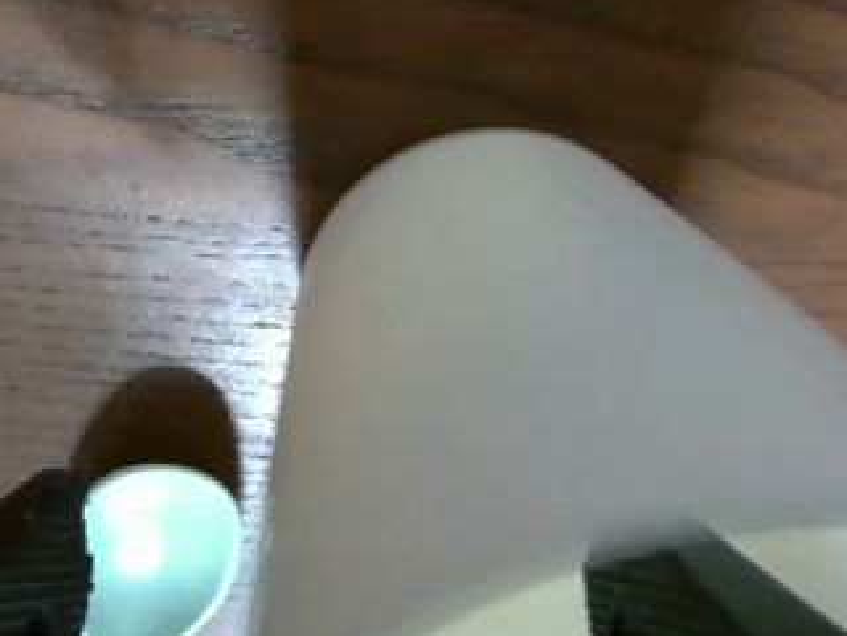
The gap between the jaw tips and the spoon is about 6.2 cm.
